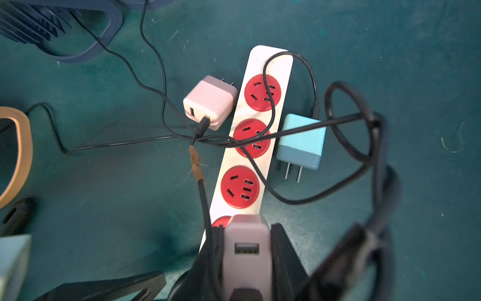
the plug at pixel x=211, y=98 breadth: 4.9 centimetres.
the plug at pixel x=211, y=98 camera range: 18.4 centimetres.
